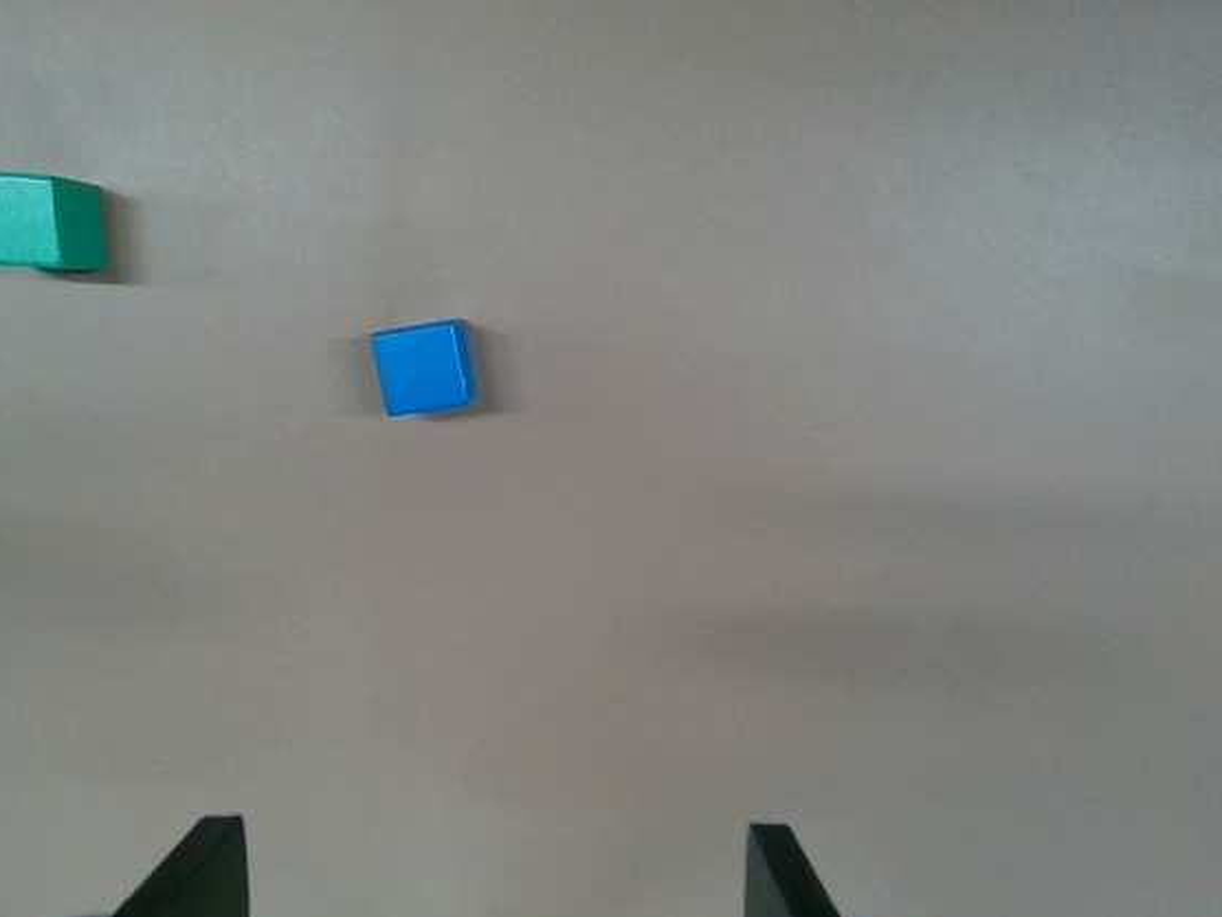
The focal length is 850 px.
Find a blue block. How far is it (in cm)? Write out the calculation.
Position in the image: (425, 370)
Opposite edges: (375, 377), (471, 361)
Apparent size = sqrt((471 - 375)^2 + (377 - 361)^2) = 97 px
Real size ≈ 5.6 cm
Distance = focal length * real size / apparent size = 850 * 5.6 / 97 = 49.1 cm
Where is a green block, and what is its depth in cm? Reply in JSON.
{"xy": [34, 218], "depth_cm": 46.4}
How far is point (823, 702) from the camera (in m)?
0.604
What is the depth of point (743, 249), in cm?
52.3
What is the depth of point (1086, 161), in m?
0.509
